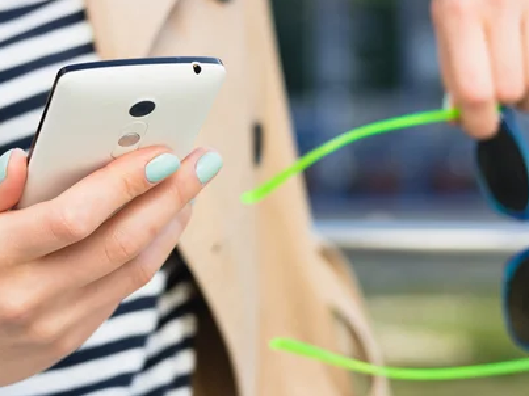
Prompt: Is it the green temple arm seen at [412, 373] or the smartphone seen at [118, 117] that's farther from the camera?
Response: The green temple arm

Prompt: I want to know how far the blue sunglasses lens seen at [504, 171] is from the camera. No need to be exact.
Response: 87cm

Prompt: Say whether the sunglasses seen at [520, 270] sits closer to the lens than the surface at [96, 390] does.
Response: No

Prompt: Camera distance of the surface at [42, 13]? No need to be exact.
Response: 74cm

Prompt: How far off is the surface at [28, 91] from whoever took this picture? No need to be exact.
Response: 73cm

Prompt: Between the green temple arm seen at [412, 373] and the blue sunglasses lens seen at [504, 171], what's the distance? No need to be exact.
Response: 13cm

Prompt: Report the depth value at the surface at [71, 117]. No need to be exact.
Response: 58cm

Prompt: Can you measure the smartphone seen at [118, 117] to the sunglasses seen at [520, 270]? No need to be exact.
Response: 37cm

